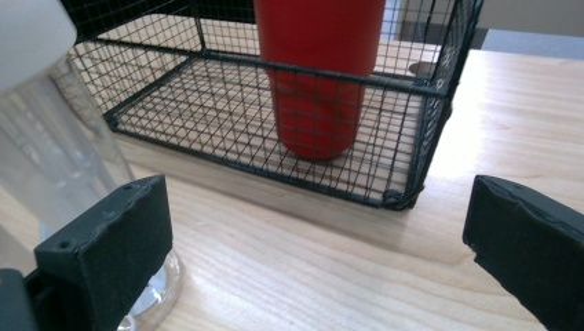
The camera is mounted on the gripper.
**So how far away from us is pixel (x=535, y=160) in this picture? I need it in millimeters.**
Approx. 247 millimeters.

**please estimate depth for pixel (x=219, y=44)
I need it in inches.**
Approx. 18.6 inches.

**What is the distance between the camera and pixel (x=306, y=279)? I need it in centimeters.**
Approx. 18.4 centimeters.

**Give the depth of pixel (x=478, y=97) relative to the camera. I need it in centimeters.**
Approx. 32.0 centimeters.

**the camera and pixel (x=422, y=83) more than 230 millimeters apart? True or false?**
True.

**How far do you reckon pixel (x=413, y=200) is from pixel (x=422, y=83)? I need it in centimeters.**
Approx. 19.0 centimeters.

